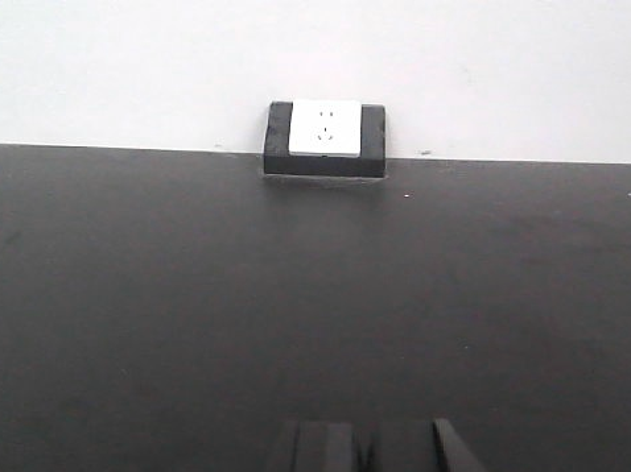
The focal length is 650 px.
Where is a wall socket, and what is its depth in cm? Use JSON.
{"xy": [325, 125], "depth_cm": 79.5}
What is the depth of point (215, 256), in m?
0.581
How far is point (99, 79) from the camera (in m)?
0.823
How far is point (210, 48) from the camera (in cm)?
80.3
